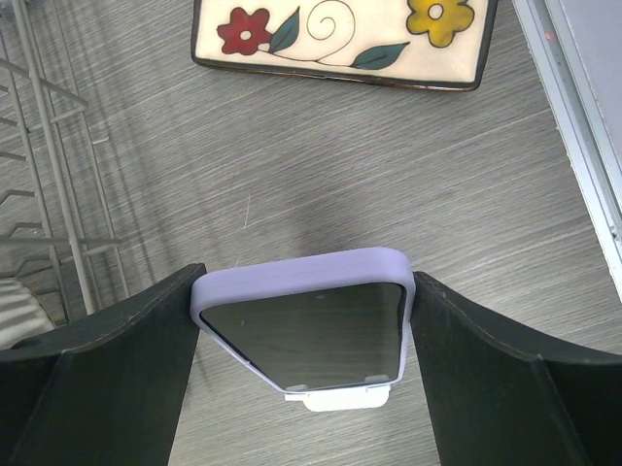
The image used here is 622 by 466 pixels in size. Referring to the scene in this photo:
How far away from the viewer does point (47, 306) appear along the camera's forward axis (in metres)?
0.318

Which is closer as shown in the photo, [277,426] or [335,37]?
[335,37]

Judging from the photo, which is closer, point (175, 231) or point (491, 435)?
point (491, 435)

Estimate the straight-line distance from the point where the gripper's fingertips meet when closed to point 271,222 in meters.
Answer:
0.154

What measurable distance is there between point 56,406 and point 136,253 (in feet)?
0.885

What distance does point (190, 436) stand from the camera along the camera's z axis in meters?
0.313

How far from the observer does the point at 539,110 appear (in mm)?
270

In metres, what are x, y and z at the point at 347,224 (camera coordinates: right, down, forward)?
(0.027, -0.006, 0.291)

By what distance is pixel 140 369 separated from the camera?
9.4 centimetres

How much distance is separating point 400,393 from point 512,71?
9.93 inches

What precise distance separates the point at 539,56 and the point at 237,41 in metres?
0.223

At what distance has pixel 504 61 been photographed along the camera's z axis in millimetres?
272

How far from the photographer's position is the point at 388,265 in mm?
117

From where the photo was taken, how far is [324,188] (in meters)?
0.292

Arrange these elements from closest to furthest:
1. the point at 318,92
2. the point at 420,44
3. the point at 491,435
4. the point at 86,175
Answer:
the point at 491,435 < the point at 420,44 < the point at 318,92 < the point at 86,175

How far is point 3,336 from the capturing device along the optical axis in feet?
0.700

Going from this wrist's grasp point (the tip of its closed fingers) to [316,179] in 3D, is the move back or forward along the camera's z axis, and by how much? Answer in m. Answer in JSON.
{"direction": "forward", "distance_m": 0.143}

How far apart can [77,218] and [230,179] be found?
0.138 meters

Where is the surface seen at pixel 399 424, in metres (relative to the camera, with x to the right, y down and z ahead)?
(0.067, 0.148, 0.290)

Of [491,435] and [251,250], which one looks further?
[251,250]

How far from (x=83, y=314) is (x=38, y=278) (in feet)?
0.165

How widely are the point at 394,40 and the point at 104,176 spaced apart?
0.829 ft

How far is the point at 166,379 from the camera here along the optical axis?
0.360 ft

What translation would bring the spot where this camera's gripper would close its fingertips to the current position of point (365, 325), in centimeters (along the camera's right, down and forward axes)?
(2.3, 1.7, -0.5)

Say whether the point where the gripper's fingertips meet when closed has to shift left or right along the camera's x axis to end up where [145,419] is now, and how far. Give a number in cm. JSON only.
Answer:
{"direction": "left", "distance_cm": 4.0}

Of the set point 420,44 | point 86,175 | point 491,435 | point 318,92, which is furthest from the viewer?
point 86,175

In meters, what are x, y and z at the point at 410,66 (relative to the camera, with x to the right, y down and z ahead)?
(0.069, -0.116, 0.264)
